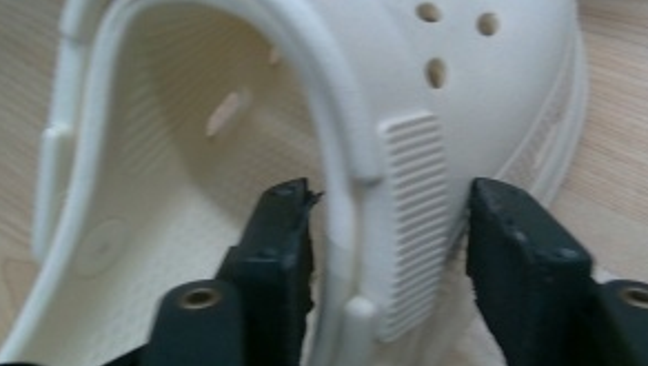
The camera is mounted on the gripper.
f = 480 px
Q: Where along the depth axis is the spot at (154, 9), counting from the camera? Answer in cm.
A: 10.2
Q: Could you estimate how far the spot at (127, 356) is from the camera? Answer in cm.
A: 6.7
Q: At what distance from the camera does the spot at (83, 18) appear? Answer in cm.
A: 10.0
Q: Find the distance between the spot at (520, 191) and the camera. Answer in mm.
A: 90
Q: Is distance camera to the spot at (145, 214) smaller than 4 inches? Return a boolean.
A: false
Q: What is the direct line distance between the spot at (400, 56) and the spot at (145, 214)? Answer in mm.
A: 96
